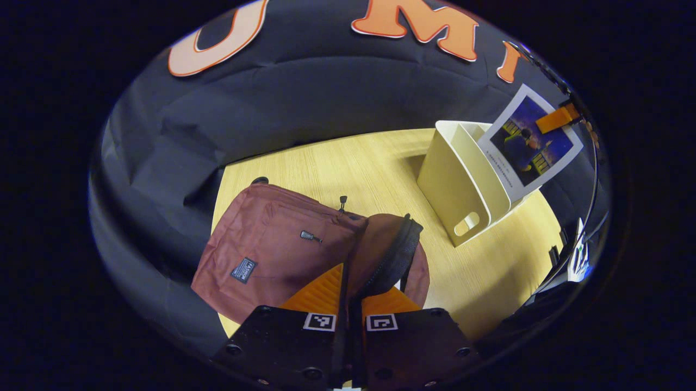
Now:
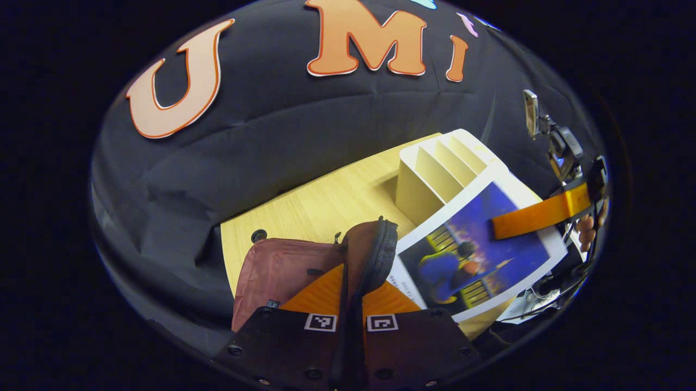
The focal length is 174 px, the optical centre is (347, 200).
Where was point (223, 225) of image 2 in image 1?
[227, 167]
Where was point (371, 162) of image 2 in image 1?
[400, 136]
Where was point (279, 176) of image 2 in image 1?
[298, 126]
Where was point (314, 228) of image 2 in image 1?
[320, 185]
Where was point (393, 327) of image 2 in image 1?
on the gripper
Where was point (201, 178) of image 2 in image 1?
[216, 115]
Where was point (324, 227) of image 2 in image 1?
[332, 187]
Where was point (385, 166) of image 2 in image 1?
[415, 143]
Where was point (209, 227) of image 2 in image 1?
[213, 168]
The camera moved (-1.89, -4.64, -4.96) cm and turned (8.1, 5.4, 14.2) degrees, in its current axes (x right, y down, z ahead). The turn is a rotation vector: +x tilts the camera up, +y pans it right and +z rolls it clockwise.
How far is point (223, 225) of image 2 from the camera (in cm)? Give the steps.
Match in image 1: (227, 167)
Lens distortion: too large to triangulate
Estimated depth ≈ 51.9 cm
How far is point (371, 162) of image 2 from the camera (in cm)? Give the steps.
Match in image 1: (400, 136)
Lens distortion: too large to triangulate
Estimated depth ≈ 67.4 cm
